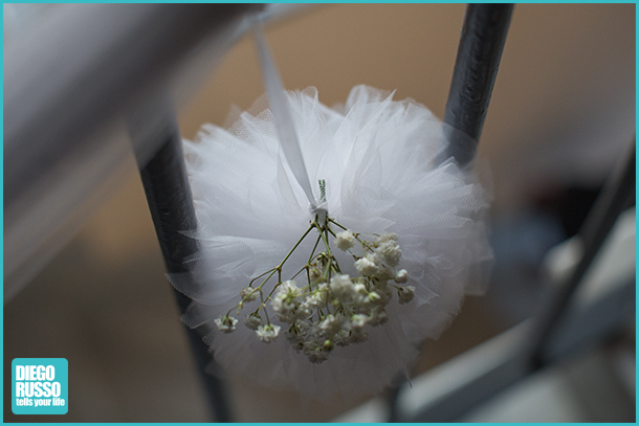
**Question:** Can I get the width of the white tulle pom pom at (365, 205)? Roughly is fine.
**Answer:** Approximately 0.14 m

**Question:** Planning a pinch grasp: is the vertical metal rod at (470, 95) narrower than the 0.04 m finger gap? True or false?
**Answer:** True

